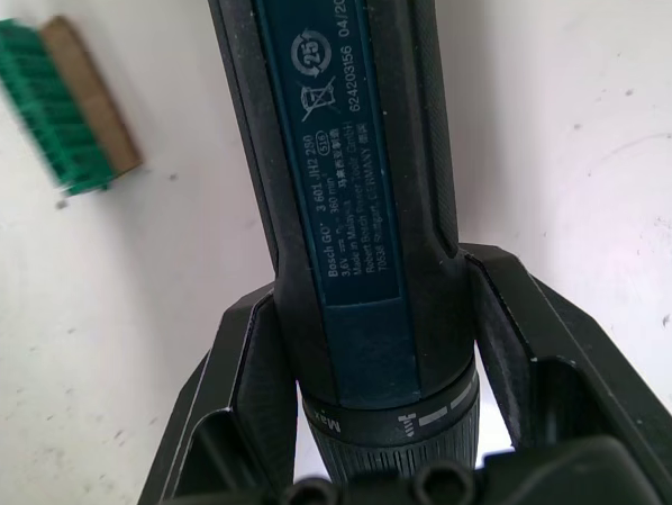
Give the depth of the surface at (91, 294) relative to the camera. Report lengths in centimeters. 13.7
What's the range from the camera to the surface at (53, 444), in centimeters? 16.4
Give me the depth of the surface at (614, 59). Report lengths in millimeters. 94
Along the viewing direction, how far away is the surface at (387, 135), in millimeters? 66
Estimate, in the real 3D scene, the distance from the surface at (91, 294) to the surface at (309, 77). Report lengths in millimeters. 109
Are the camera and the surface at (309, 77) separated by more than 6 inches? no
